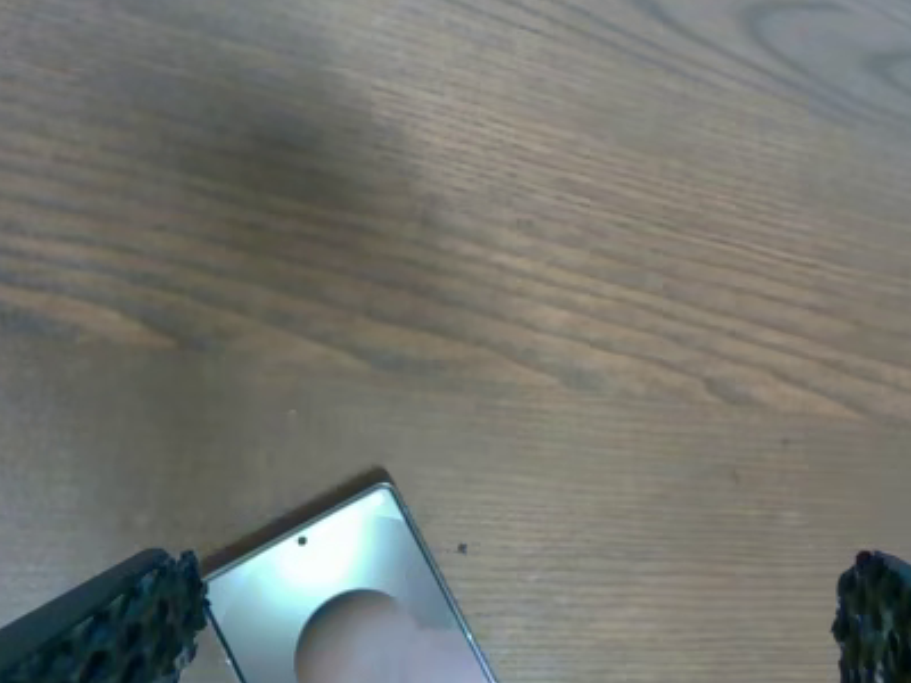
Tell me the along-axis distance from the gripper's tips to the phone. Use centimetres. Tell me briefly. 11.4 centimetres or so.
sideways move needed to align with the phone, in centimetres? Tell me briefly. Approximately 5.7 centimetres to the left.
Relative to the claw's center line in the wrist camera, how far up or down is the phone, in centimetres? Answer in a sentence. Offset is 15.3 centimetres down.
